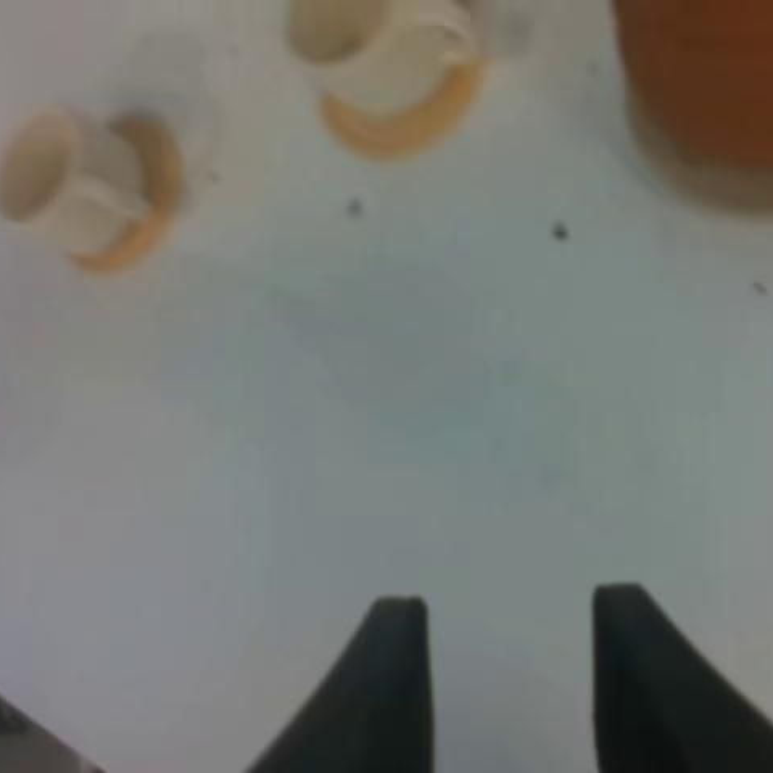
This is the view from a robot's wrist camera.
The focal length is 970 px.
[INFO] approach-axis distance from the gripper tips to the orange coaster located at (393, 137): 28.9 centimeters
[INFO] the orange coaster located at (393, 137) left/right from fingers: left: 3.2 centimeters
